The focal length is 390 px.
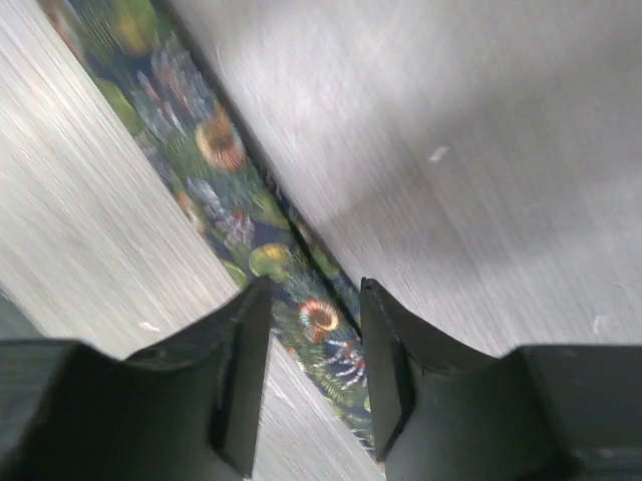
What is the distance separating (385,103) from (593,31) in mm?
66

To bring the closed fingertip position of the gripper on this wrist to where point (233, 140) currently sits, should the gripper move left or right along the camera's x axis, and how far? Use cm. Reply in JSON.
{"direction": "left", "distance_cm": 3.5}

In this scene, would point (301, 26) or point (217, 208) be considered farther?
point (217, 208)

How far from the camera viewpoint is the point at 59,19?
16.6cm

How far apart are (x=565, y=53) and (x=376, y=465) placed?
0.763ft

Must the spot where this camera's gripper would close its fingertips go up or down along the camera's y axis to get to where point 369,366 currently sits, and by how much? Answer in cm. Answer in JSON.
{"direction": "down", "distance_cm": 2.2}

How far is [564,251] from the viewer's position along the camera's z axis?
0.150 meters

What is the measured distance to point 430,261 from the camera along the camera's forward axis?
16.8 cm

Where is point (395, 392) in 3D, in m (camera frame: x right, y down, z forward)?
(0.015, 0.031, 0.079)

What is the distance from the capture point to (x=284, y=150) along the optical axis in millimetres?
164

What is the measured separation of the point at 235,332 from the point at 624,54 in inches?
5.52

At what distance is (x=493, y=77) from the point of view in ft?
0.433

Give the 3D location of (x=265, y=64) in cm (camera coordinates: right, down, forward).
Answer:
(-2.2, -6.8, 15.1)

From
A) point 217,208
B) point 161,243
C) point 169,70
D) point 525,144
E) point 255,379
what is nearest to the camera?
point 255,379

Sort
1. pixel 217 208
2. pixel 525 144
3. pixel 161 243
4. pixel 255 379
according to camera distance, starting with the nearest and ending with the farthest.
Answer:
pixel 255 379
pixel 525 144
pixel 217 208
pixel 161 243

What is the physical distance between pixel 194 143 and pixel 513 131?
12.7cm

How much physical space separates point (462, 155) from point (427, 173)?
0.047 ft

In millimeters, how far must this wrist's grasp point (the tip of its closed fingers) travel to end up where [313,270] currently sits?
31

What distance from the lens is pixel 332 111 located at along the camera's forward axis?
0.152 metres

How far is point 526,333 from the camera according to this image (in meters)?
0.170

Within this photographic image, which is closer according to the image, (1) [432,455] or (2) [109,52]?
(1) [432,455]

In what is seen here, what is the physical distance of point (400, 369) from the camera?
0.248ft

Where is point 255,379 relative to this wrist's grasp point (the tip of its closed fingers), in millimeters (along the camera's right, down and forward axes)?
(-17, 22, -36)

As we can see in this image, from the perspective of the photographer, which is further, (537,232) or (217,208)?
(217,208)

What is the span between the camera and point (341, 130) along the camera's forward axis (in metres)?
0.154

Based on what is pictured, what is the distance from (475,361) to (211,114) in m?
0.140

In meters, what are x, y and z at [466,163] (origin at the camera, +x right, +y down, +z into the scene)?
(0.054, -0.029, 0.147)
